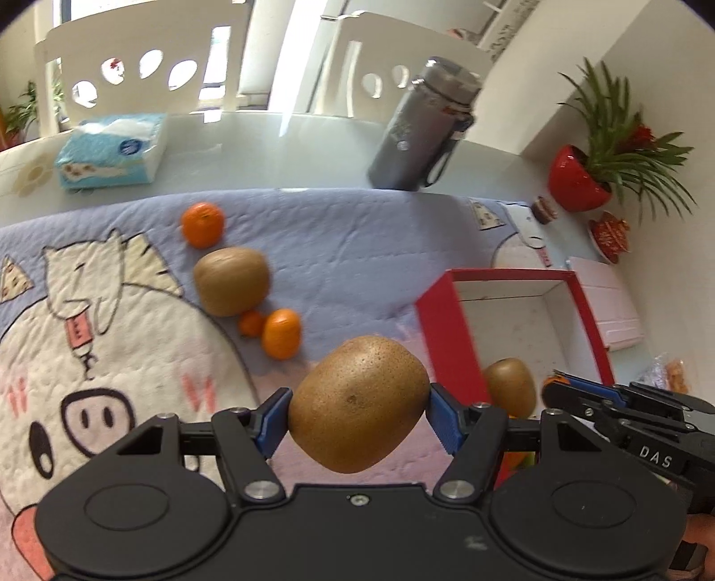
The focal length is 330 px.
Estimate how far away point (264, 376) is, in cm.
26.1
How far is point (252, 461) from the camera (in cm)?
6.9
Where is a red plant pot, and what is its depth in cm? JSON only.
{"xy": [572, 186], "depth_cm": 56.9}
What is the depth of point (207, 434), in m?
0.088
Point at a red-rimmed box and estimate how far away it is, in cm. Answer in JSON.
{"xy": [480, 317], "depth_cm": 36.0}
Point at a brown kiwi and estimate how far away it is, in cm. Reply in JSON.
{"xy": [363, 398], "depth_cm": 12.2}
